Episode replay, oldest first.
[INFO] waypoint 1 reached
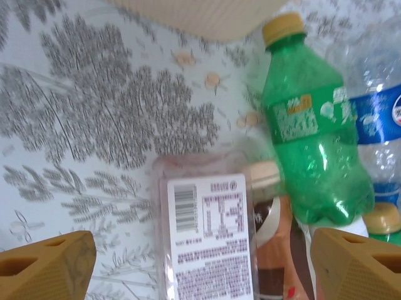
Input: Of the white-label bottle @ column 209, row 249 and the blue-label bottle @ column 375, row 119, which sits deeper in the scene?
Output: blue-label bottle
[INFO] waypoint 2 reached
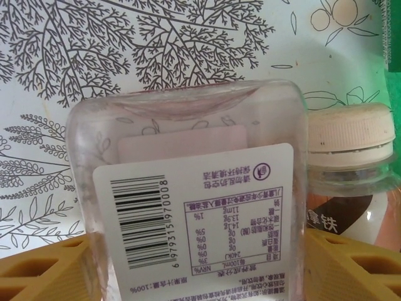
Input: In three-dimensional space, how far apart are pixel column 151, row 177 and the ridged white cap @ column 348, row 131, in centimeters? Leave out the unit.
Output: 6.6
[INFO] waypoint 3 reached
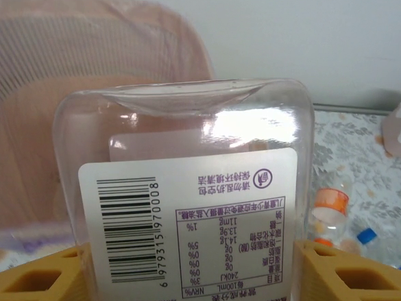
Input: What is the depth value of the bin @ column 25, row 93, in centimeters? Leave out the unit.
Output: 29.6
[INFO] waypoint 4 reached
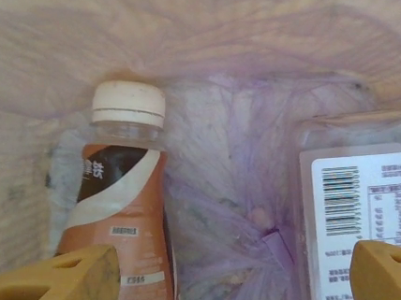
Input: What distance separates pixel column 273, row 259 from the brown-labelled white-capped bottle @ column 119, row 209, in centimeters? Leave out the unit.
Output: 8.2
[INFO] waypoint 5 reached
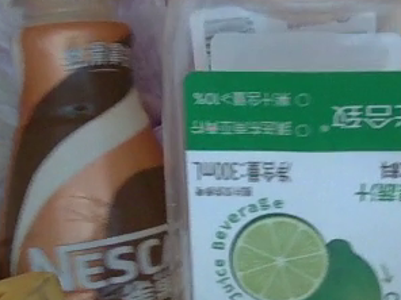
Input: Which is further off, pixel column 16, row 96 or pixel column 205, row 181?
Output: pixel column 16, row 96
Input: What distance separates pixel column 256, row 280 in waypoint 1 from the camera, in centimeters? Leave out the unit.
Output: 16.9
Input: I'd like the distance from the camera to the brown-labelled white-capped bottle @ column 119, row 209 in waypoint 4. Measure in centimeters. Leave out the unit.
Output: 15.5
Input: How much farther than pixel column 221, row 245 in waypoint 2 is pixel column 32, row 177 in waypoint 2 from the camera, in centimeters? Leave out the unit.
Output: 2.7
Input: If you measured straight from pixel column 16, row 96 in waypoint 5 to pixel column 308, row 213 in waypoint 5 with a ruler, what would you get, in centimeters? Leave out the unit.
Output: 12.1
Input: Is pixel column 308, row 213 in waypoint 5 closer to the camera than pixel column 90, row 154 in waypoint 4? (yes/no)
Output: yes
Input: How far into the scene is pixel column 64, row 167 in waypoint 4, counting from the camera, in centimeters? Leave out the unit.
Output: 19.2
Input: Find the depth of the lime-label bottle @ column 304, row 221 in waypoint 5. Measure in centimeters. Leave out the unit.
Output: 11.3
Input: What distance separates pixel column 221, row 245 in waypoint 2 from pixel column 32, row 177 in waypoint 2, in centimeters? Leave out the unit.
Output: 8.0
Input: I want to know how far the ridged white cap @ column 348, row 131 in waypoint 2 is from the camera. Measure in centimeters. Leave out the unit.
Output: 8.1
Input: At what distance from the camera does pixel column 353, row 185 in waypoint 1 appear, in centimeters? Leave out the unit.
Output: 17.3
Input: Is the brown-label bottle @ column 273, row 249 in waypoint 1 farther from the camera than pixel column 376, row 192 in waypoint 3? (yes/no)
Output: no
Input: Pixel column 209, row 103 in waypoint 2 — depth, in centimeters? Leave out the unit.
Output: 6.5
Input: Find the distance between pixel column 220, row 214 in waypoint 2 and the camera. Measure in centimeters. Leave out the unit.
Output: 6.9
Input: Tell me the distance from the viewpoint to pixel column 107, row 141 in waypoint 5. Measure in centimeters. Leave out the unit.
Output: 15.1
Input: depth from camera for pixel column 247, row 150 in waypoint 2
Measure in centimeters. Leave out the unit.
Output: 6.5
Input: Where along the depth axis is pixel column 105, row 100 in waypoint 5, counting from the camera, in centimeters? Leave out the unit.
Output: 15.3
